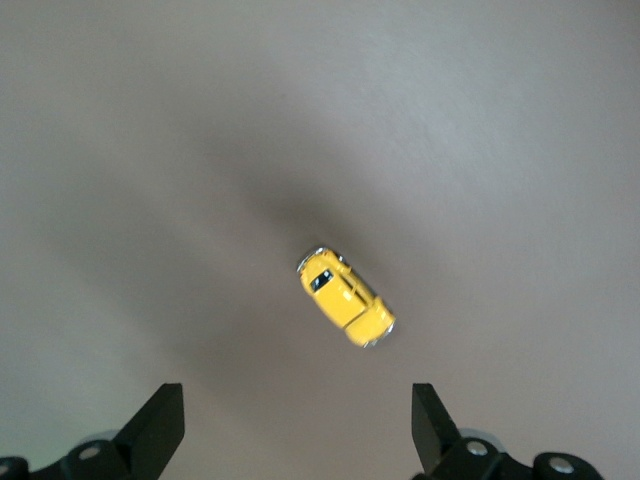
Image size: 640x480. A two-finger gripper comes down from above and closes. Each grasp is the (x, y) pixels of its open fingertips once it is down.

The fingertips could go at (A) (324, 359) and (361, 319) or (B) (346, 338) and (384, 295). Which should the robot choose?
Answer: B

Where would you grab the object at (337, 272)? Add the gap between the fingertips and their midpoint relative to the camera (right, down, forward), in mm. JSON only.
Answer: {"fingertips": [[314, 314], [375, 270]], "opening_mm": 79, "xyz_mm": [21, 49, 390]}

